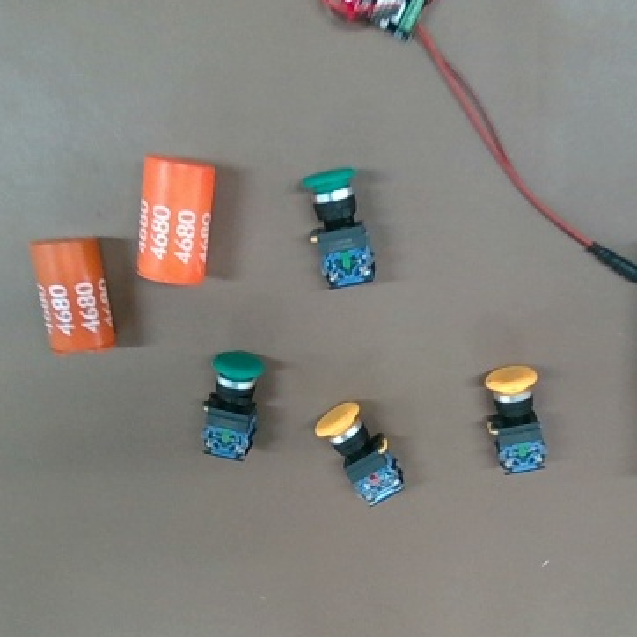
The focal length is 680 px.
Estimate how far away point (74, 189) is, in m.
0.488
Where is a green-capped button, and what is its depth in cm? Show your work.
Position in the image: (240, 366)
Edges: (213, 366), (263, 366)
Apparent size = 263 - 213 = 50 px
Real size ≈ 3.6 cm
Depth = focal length × real size / apparent size = 680 × 3.6 / 50 = 49.0 cm
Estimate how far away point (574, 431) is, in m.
0.546
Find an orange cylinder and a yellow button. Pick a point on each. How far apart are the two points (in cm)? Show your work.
Orange cylinder: at (176, 196), depth ≈ 44.9 cm
Yellow button: at (342, 419), depth ≈ 51.6 cm
Offset across the image ≈ 18.2 cm
Depth offset = 51.6 - 44.9 = 6.7 cm
Total distance = √(offset across the image² + depth offset²) = √(18.2² + 6.7²) = 19.4 cm
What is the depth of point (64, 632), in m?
0.618
